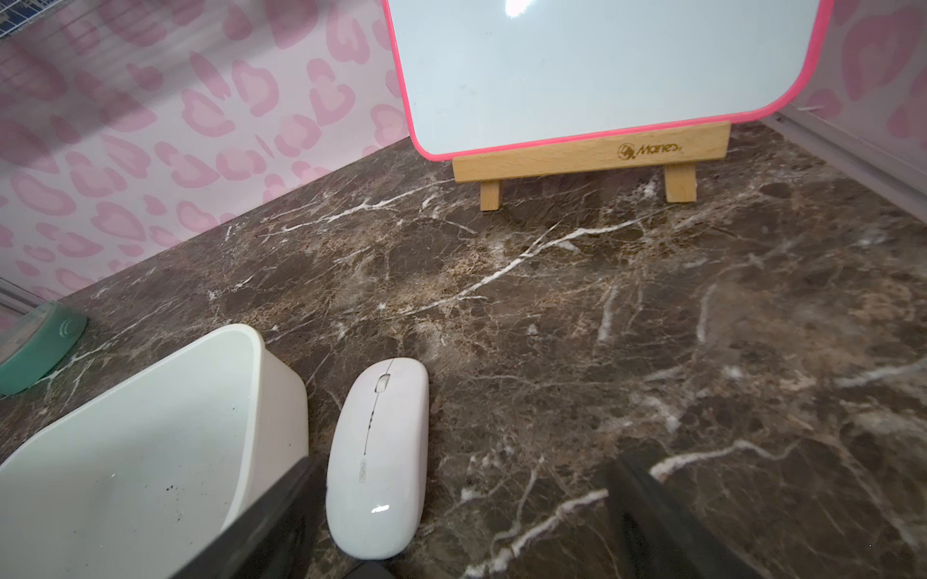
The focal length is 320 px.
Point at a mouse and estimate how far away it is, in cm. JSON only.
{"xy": [374, 495], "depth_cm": 17.4}
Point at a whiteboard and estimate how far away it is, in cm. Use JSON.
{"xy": [516, 73], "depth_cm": 24.7}
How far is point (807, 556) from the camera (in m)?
0.131
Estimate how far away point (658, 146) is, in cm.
21.3
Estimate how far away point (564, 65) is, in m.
0.232
